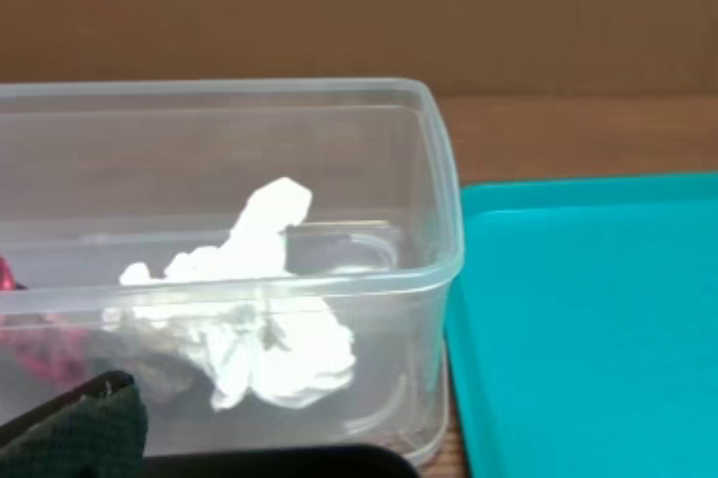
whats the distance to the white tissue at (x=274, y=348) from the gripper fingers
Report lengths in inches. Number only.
6.6
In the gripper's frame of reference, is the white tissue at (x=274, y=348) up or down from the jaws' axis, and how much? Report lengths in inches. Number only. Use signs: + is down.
3.7
